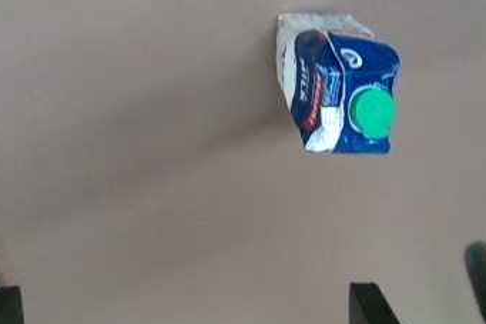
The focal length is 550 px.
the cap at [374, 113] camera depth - 15.1 in
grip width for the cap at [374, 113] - 1.3 in
